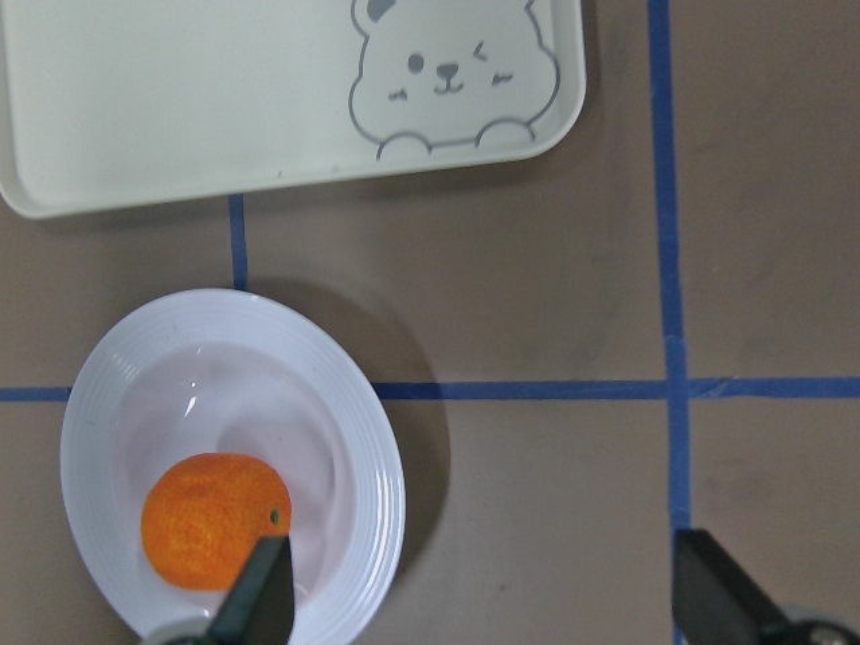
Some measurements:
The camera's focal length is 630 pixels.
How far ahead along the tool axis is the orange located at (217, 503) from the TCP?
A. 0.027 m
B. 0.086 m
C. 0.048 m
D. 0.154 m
D.
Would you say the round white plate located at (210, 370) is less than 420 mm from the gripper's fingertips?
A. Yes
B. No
A.
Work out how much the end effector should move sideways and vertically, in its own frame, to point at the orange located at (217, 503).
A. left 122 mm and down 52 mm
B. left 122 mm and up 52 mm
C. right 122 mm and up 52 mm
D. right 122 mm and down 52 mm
A.
